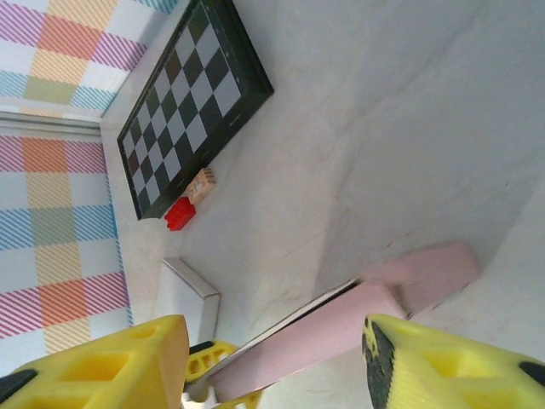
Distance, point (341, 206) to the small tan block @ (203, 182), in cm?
approx 23.1 cm
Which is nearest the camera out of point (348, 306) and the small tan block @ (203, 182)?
Going with point (348, 306).
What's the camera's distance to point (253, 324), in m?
0.459 m or so.
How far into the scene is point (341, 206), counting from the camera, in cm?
I'd say 34.8 cm.
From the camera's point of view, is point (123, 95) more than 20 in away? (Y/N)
Y.
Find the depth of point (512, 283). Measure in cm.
It's roughly 24.5 cm from the lens.
